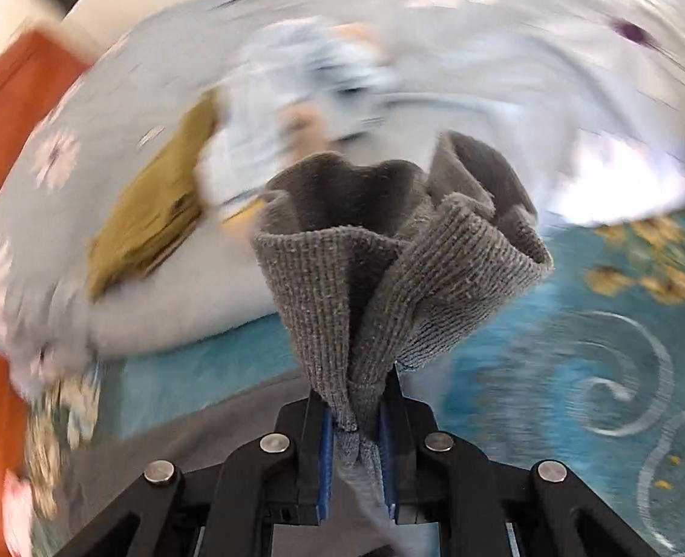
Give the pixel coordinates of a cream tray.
No cream tray in view, so I can't say.
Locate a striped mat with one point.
This photo doesn't show any striped mat.
